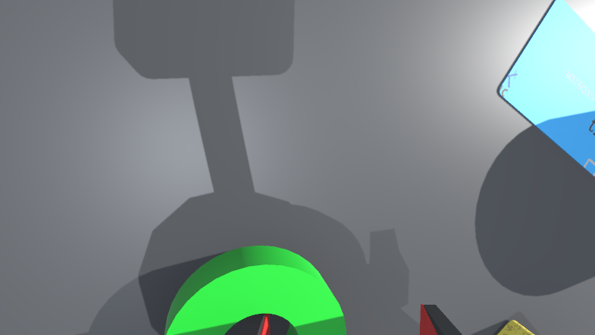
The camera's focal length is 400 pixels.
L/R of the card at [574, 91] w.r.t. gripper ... right
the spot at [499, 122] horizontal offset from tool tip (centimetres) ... right by 7.4
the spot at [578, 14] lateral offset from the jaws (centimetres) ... right by 11.4
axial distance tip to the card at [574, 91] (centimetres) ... 4.8
